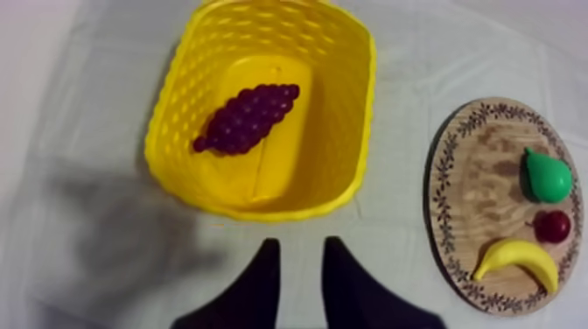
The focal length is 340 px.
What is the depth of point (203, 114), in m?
0.384
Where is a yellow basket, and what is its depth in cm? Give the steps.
Pixel: (353, 114)
Endpoints: (158, 99), (370, 118)
Apparent size = sqrt((370 - 158)^2 + (118 - 99)^2) = 213 px
Actual size: about 19.7 cm
Depth = focal length * actual size / apparent size = 340 * 19.7 / 213 = 31.4 cm
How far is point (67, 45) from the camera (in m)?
0.411
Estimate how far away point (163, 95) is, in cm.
28.9
